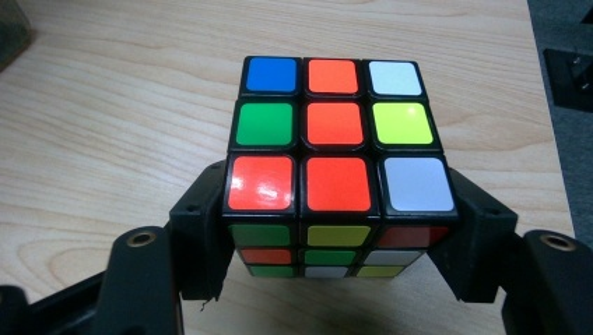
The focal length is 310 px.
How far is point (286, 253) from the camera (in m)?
0.079
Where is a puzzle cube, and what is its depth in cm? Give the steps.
Location: (336, 140)
Opposite edges: (227, 166), (446, 166)
Size in pixels = 446 - 227 = 219 px
Physical size ≈ 5.0 cm
Depth = focal length × physical size / size in pixels = 310 × 5.0 / 219 = 7.1 cm
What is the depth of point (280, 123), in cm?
7.3
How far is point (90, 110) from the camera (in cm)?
16.1
